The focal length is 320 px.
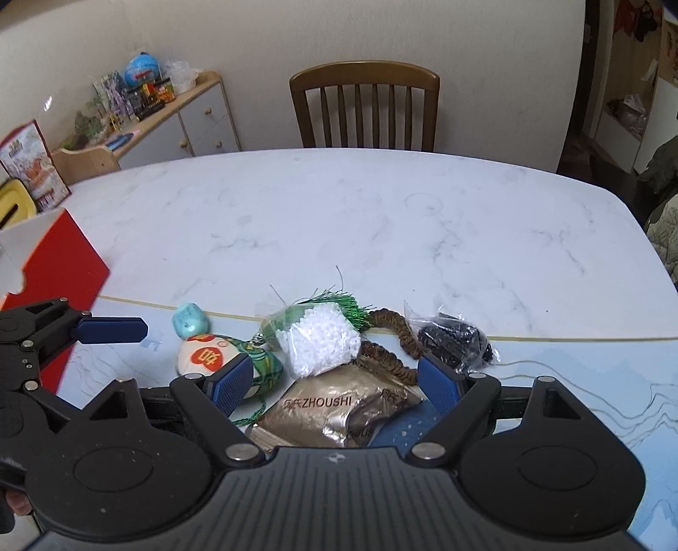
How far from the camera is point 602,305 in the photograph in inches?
9.14

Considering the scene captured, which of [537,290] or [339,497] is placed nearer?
[339,497]

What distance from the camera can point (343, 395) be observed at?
180 millimetres

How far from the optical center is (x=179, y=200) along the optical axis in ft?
1.36

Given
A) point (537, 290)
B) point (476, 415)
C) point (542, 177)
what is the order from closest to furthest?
point (476, 415) → point (537, 290) → point (542, 177)

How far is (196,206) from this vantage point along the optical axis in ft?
1.30

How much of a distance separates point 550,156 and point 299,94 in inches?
37.19

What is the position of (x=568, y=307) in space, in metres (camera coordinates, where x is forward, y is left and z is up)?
(0.238, -0.217, -0.022)

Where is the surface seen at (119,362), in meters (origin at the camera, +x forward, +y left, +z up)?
(0.250, 0.210, -0.077)

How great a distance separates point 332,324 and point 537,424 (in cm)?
15.2

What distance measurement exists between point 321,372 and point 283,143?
3.684ft

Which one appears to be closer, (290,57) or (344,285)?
(344,285)

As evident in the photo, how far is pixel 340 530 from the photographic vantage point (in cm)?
3.7

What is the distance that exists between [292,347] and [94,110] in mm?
993

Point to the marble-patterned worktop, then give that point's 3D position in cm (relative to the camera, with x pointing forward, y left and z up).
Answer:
(339, 221), at (34.1, -0.4, 6.7)

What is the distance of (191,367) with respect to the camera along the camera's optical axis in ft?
0.60

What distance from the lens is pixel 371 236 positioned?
1.049ft

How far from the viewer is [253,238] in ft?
1.11
